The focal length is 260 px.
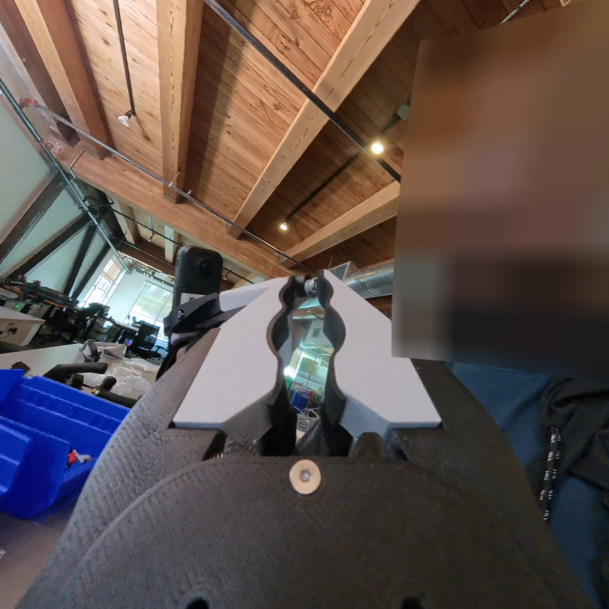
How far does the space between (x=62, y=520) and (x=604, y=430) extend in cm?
62.9

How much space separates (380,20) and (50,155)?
4.556 meters

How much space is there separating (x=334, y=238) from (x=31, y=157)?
4585mm

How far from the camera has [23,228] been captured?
4.086 m

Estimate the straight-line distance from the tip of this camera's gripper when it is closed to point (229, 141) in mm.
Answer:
3803

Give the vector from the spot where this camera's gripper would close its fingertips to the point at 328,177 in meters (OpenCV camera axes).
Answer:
(0.297, -1.559, 3.023)

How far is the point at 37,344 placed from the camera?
166.86 inches

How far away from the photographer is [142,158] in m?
4.234

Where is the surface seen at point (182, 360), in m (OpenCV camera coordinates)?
(-0.039, 0.018, 0.082)

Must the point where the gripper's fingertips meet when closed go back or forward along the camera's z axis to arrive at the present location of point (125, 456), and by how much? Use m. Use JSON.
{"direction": "back", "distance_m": 0.095}

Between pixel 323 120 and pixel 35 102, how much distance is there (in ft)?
11.461

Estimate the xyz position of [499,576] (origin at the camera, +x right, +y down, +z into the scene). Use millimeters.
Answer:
(30, 41, 39)

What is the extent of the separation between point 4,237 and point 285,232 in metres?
4.395

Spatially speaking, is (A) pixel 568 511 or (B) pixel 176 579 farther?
(A) pixel 568 511

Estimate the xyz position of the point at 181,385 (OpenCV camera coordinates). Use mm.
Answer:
(-35, 23, 73)

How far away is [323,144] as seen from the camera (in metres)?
2.784

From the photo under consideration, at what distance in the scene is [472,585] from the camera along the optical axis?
0.038 meters

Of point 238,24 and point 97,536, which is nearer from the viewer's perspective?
point 97,536

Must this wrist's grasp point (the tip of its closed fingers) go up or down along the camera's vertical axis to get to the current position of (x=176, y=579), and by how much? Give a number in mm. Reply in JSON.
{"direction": "down", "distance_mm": 58}

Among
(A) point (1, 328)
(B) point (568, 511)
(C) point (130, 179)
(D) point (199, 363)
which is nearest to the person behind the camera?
(D) point (199, 363)

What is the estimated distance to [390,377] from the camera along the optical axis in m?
0.075

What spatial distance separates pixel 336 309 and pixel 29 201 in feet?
20.169

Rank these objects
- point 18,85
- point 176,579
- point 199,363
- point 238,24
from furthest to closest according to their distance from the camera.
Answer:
point 18,85, point 238,24, point 199,363, point 176,579

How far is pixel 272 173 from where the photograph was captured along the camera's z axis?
9.989 feet

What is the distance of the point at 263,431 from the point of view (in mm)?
74

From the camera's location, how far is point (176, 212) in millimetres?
4684

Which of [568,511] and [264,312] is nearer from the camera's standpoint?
[264,312]
